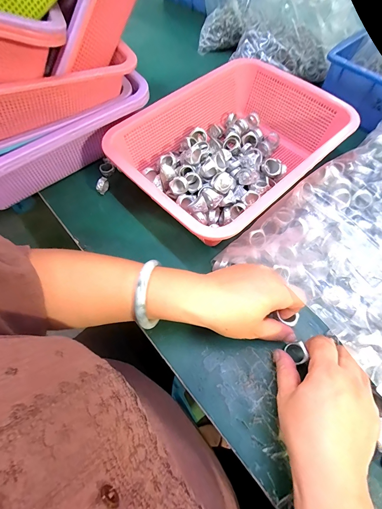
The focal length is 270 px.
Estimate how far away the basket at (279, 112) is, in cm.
39.2
